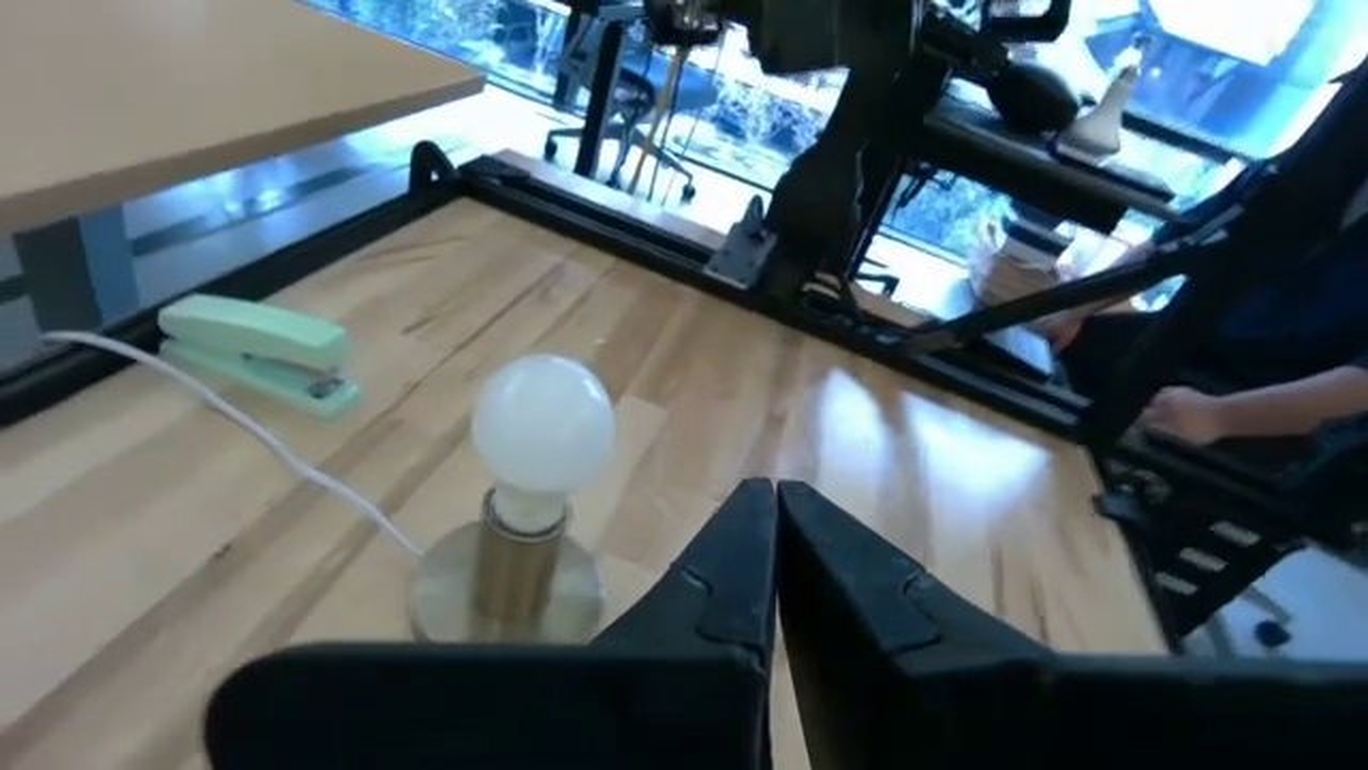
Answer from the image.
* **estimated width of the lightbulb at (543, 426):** 55 millimeters
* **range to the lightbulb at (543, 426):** 272 millimeters
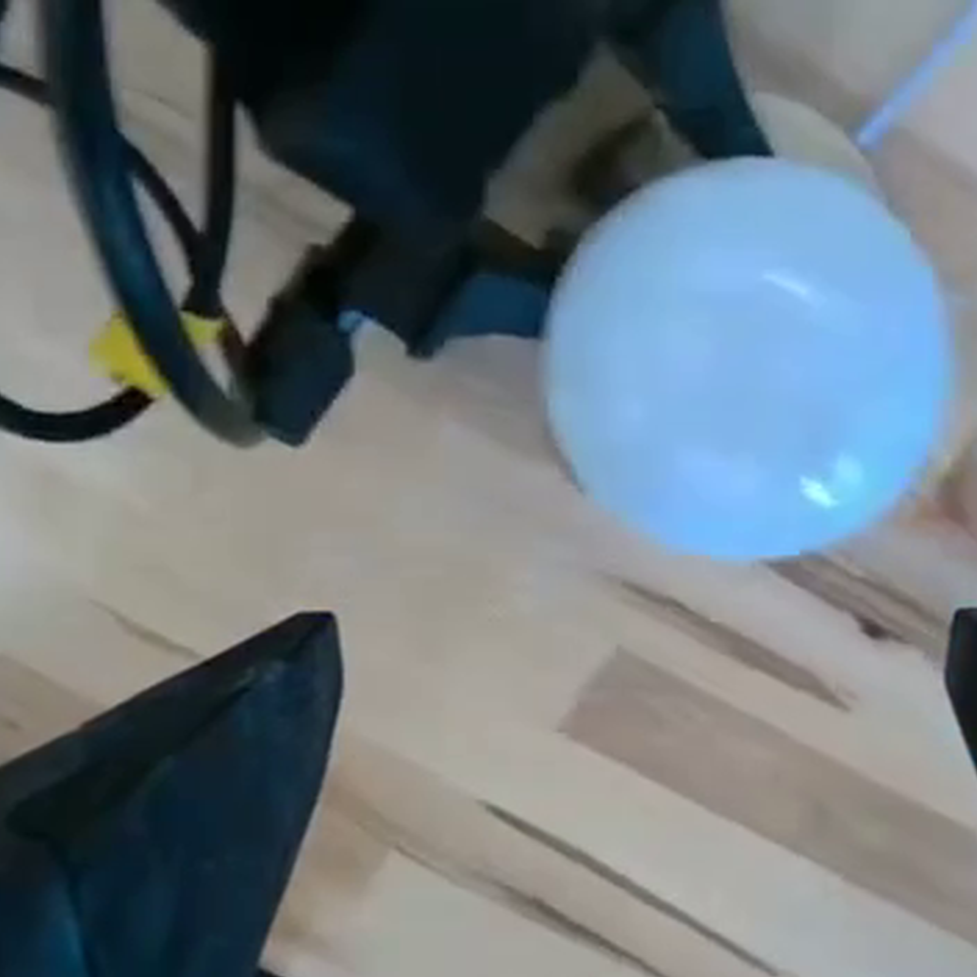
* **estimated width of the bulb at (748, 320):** 57 millimeters
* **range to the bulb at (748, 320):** 121 millimeters
